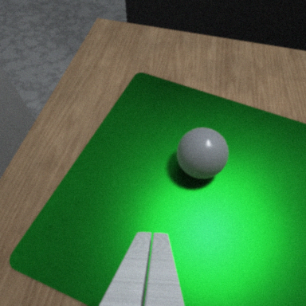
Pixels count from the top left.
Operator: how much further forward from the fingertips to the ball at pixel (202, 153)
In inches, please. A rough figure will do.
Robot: That'd be 5 in.
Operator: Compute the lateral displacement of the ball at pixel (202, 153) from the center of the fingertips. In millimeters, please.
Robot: 41 mm to the right or so.
